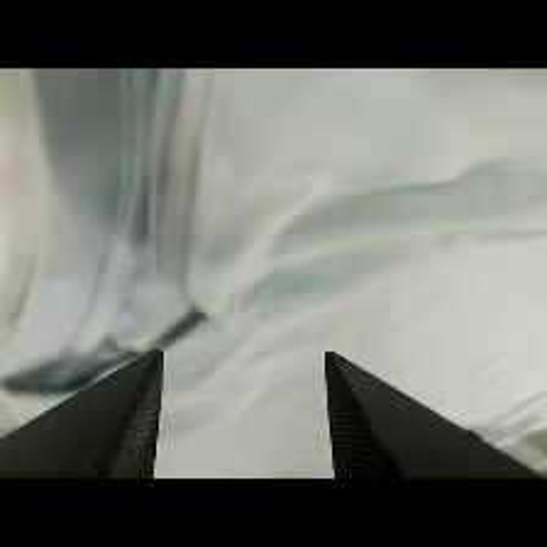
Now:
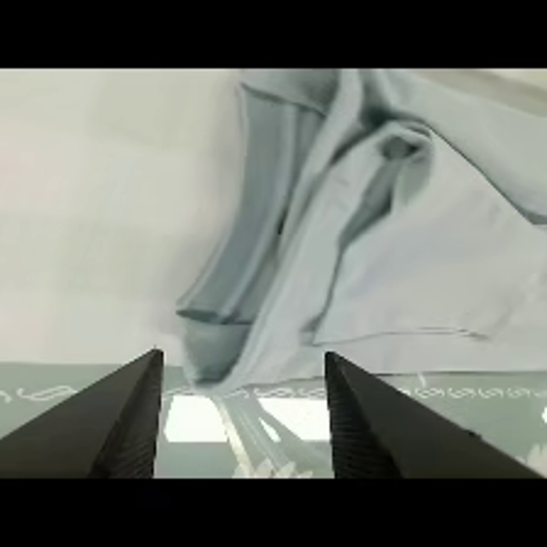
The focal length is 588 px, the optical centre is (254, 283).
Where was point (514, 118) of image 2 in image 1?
out of view
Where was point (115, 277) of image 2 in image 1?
out of view
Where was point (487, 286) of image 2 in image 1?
out of view
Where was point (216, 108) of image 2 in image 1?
out of view
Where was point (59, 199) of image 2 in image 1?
out of view
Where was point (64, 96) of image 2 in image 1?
out of view
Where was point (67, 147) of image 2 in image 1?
out of view
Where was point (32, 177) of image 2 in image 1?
out of view
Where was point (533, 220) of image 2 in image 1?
out of view
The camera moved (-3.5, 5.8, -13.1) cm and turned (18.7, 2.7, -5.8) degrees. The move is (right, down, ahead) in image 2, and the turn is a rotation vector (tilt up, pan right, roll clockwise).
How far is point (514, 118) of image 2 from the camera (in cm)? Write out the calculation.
Match in image 1: out of view, so can't triangulate
Estimated depth ≈ 35.4 cm
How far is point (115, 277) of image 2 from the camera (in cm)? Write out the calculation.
Match in image 1: out of view, so can't triangulate
Estimated depth ≈ 29.4 cm
